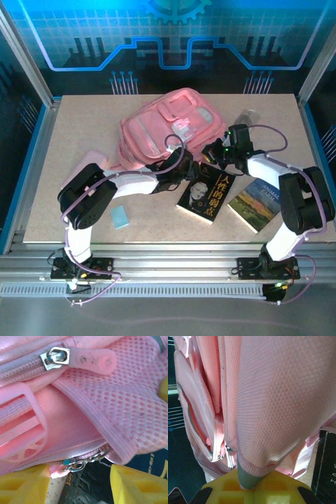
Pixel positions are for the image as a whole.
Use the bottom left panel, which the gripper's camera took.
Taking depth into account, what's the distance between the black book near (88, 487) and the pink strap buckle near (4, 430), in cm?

10.1 centimeters

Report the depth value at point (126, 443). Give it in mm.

69 millimeters

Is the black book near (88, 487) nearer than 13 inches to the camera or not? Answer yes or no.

yes

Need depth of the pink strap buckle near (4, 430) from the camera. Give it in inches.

2.5 inches

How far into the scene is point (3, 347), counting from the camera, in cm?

5.9 centimeters

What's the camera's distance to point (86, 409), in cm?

7.6 centimeters

